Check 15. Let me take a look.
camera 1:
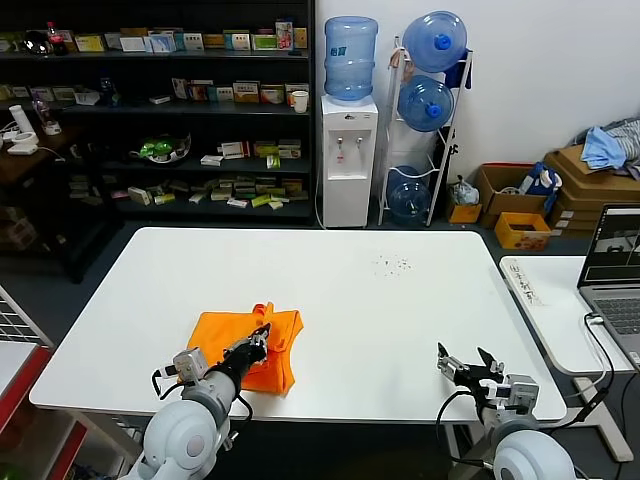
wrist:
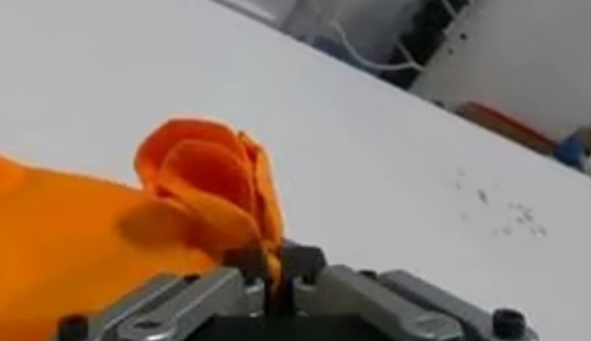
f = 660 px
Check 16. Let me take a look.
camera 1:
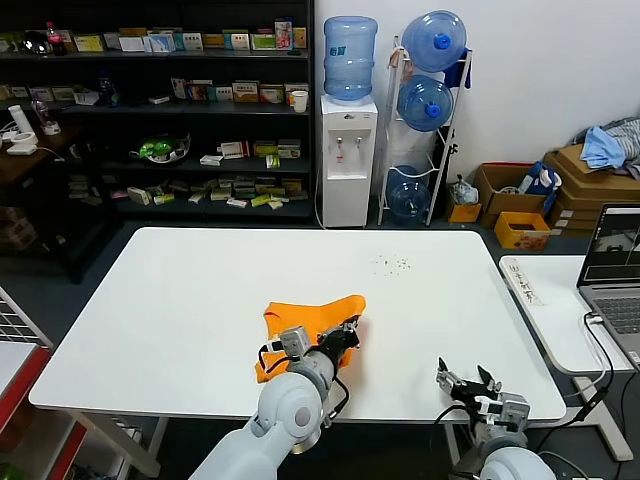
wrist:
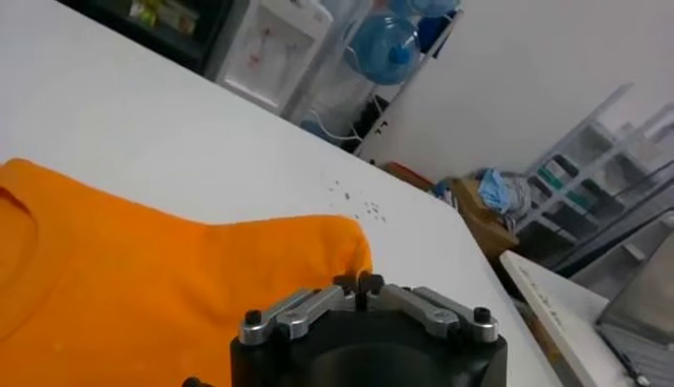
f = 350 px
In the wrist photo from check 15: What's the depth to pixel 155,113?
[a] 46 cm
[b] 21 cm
[a]
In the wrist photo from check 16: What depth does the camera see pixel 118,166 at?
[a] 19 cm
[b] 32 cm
[b]
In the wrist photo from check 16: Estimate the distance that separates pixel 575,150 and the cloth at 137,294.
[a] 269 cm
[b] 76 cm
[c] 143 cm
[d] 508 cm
[a]
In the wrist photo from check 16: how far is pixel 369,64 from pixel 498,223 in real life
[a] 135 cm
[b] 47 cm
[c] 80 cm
[a]
